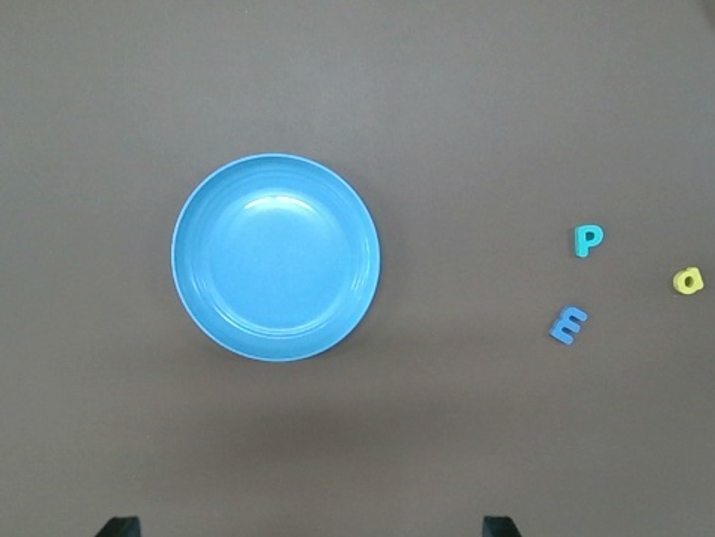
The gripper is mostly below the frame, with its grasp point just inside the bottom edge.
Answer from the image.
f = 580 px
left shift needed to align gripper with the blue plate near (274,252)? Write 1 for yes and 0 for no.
1

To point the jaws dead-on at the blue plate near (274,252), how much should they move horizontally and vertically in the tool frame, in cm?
Left: 6.4 cm, up: 8.3 cm.

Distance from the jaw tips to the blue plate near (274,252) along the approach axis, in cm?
41.2 cm.

